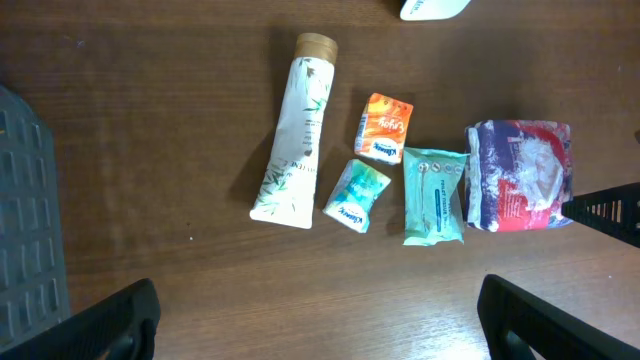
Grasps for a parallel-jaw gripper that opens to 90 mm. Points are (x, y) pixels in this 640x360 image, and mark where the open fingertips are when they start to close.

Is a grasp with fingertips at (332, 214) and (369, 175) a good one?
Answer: No

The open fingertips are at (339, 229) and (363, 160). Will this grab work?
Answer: Yes

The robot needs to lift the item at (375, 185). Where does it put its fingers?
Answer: [[327, 180], [374, 207]]

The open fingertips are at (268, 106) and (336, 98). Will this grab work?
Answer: Yes

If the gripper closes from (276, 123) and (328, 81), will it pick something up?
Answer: No

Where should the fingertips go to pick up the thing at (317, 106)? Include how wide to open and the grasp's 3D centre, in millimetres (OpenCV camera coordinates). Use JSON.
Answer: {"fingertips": [[266, 127], [324, 138]], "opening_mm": 67, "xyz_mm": [-28, -54, 372]}

